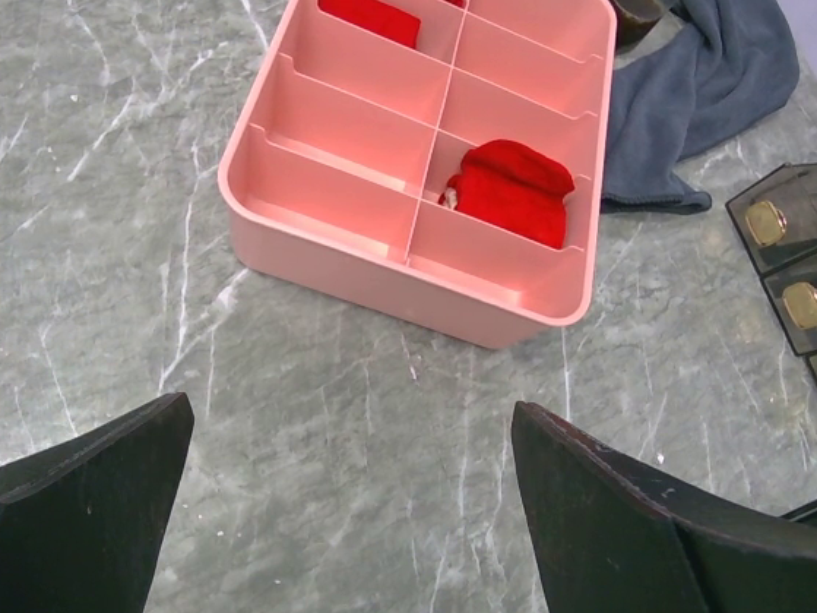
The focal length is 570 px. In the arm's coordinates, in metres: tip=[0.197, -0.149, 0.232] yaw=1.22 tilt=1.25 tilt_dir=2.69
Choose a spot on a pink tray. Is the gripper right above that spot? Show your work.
Pink tray: at (354, 130)
Going straight down, the gripper lands at: (258, 492)
Gap right in the image: about 0.042 m
Gap up in the image: about 0.248 m
Image right, in the arm's axes = (cos(yaw), sin(yaw)) = (cos(1.22), sin(1.22)) = (0.344, 0.939)
Image up, in the arm's axes = (-sin(yaw), cos(yaw)) = (-0.939, 0.344)
Move = gap right * image right + gap up * image up = 0.042 * (0.344, 0.939) + 0.248 * (-0.939, 0.344) = (-0.218, 0.125) m
Target = tip + move = (0.197, -0.149) + (-0.218, 0.125) = (-0.021, -0.024) m
Length of the move = sqrt((-0.218)^2 + 0.125^2) = 0.251 m
Lined up (within 0.02 m)? 0.251 >= 0.02, so no
